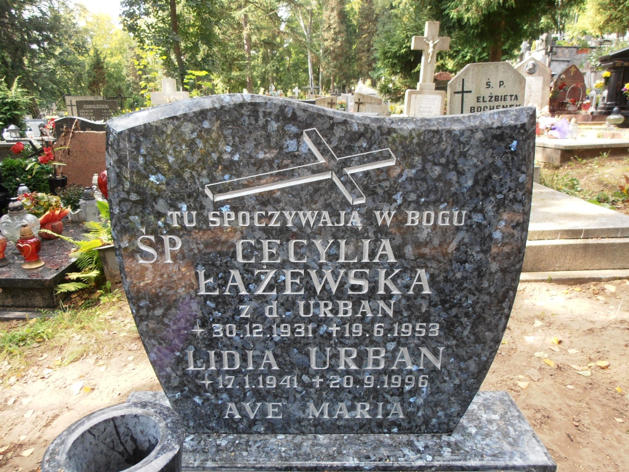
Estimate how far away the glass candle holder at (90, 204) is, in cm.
289.7
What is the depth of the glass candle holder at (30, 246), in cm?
206.7
